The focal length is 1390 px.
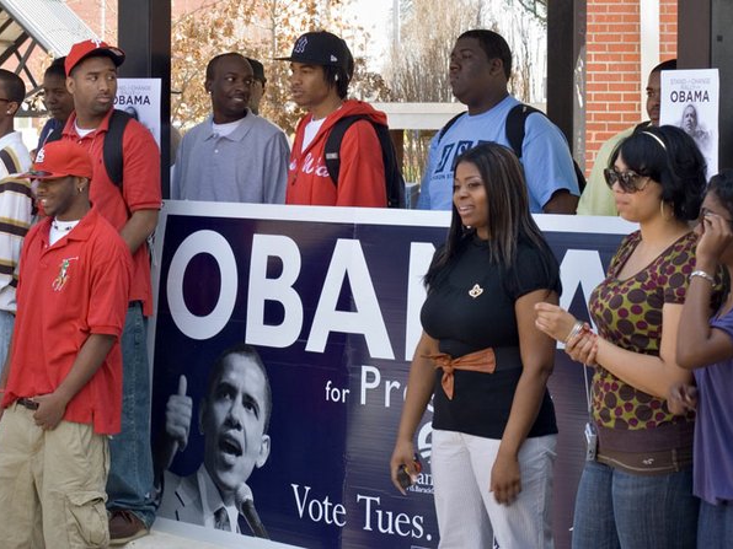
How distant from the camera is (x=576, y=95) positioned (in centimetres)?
984

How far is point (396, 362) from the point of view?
19.0 feet

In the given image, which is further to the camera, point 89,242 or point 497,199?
point 89,242

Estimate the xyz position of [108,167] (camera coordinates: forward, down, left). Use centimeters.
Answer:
(627, -48, 116)

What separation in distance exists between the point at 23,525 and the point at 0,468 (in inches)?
9.5

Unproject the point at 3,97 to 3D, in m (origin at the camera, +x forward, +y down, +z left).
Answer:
(6.88, -0.88, 1.80)

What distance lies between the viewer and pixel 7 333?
21.8 ft

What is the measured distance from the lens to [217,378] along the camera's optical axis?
20.9ft

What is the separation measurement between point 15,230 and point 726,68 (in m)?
3.28

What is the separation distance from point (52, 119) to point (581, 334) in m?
4.11

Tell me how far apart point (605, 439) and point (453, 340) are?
2.24 ft

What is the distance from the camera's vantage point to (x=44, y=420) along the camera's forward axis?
17.5ft

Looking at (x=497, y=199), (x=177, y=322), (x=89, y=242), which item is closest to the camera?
(x=497, y=199)

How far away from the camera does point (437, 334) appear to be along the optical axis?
465 centimetres

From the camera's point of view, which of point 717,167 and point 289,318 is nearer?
point 717,167

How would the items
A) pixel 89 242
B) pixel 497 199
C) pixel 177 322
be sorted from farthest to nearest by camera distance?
1. pixel 177 322
2. pixel 89 242
3. pixel 497 199

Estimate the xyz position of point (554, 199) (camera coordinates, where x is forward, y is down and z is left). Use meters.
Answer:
(5.82, -0.31, -0.78)

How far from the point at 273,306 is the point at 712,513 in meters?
2.68

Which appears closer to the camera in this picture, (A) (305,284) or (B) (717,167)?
(B) (717,167)

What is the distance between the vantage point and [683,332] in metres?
3.89

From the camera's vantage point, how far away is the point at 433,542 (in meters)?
5.62

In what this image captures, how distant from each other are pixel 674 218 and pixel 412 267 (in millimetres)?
1771

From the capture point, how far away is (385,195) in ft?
20.7
